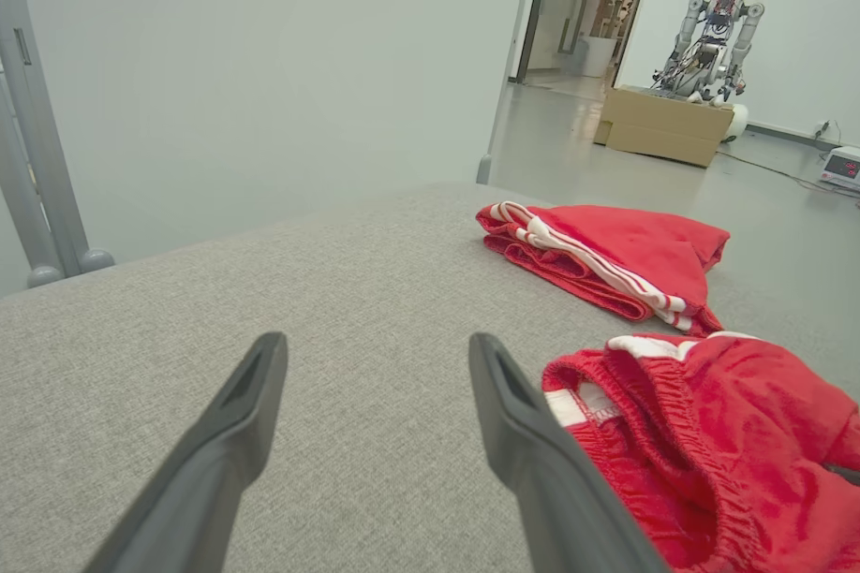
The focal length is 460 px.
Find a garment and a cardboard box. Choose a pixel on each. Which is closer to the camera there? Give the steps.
Garment: pixel (628, 258), depth ≈ 36.2 cm
Cardboard box: pixel (674, 120), depth ≈ 232.2 cm
Comparison: 36.2 < 232.2
Closer to the camera: garment
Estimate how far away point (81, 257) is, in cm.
60.8
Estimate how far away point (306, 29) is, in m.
0.687
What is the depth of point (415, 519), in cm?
18.2
